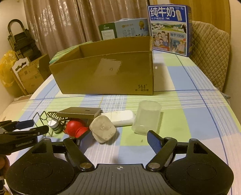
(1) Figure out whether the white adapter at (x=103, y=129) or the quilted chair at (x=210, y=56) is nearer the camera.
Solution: the white adapter
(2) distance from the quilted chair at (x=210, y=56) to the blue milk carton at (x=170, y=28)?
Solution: 13.7 inches
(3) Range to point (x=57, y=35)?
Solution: 53.7 inches
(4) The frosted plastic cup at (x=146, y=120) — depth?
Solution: 9.3 inches
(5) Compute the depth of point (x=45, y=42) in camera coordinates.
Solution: 57.0 inches
